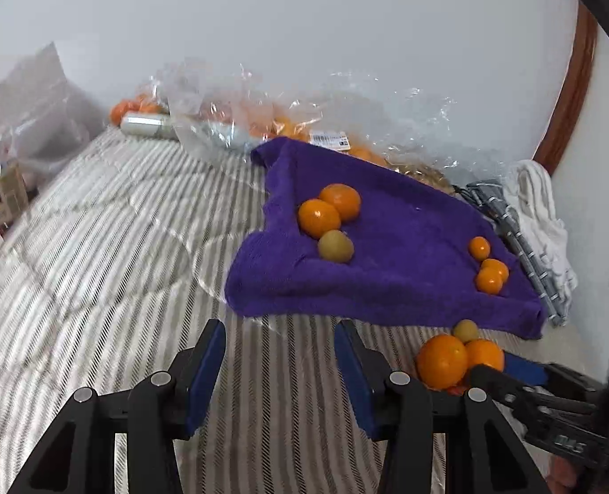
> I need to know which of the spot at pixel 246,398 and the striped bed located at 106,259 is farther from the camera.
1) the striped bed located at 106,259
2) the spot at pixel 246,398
1
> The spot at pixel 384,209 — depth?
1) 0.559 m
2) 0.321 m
2
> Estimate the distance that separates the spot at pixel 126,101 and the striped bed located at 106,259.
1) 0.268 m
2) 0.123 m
1
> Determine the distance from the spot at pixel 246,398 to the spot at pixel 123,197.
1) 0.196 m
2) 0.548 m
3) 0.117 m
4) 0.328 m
1
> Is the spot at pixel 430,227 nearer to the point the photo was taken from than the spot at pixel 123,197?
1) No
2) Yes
1
